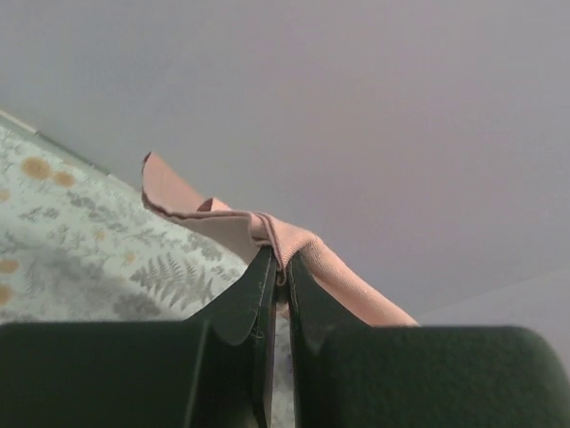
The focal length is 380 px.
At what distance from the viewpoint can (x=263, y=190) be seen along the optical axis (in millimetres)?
685

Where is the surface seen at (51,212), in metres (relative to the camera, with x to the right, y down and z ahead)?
(-0.349, -0.003, 0.562)

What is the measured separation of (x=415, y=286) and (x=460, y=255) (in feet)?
0.48

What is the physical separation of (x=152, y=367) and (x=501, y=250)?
0.86 metres

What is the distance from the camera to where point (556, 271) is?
797 mm

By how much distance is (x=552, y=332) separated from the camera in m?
0.75

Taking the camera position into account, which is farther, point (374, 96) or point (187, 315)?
point (187, 315)

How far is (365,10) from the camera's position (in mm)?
446

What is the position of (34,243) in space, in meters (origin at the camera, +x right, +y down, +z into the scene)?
(-0.351, 0.041, 0.525)

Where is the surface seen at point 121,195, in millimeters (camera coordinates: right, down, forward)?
(-285, -32, 659)

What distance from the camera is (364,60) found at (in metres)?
0.49

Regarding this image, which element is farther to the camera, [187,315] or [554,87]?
[187,315]

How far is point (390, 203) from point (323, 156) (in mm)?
164

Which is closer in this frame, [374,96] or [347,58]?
[347,58]

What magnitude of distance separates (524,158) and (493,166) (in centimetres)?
4.4

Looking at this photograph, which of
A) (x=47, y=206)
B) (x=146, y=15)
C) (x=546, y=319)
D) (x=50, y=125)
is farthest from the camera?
(x=546, y=319)

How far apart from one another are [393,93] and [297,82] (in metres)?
0.13

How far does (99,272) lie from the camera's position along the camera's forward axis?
57.0cm

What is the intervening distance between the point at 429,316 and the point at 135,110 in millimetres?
831

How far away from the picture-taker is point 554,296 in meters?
0.78

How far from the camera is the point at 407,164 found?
0.62m

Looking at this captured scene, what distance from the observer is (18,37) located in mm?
497

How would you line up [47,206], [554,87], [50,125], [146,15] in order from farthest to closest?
1. [50,125]
2. [47,206]
3. [554,87]
4. [146,15]
